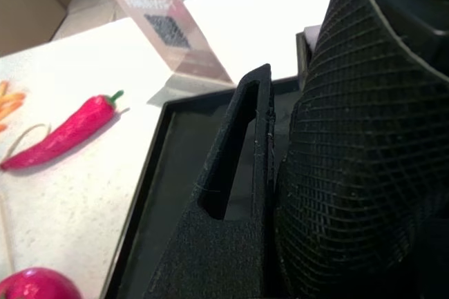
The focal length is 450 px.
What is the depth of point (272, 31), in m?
0.55
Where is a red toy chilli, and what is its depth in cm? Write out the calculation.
Pixel: (92, 116)
Opposite edges: (19, 168), (121, 94)
Apparent size = √((121 - 19)² + (168 - 94)²) = 126 px
Actual size ≈ 14.5 cm
Depth = focal length × actual size / apparent size = 450 × 14.5 / 126 = 51.8 cm
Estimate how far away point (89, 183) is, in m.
0.47
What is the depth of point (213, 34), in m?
0.58
